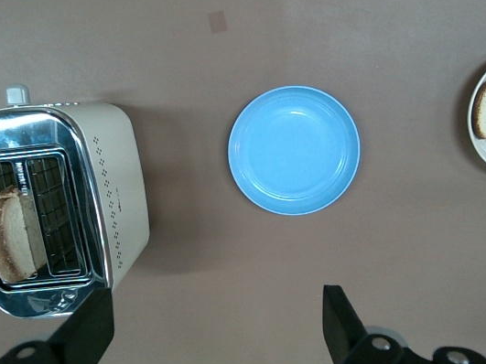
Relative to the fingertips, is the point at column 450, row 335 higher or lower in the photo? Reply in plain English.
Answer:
In the photo, the point at column 450, row 335 appears lower than the fingertips.
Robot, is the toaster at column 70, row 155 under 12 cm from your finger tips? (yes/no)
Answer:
no
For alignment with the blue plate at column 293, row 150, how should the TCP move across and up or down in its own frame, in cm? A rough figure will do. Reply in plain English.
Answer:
The alignment correction needed for the blue plate at column 293, row 150 in the tool frame is 9 cm right and 4 cm up.
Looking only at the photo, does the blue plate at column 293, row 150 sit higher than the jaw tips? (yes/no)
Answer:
Yes.
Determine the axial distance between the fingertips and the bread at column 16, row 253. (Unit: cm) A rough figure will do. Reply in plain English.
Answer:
The fingertips would draw level with the bread at column 16, row 253 after a forward move of 21 cm.
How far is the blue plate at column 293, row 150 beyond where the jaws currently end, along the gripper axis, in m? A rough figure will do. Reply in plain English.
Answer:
Moving straight along its axis, the tool tip reaches the level of the blue plate at column 293, row 150 after 0.39 m.
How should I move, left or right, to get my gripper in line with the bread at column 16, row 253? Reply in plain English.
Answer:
For alignment with the bread at column 16, row 253, the direction of travel is left.
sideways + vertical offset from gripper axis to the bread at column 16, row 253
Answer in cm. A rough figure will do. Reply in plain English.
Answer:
Aligning the claw with the bread at column 16, row 253 in gripper coordinates takes 23 cm left and 6 cm down.
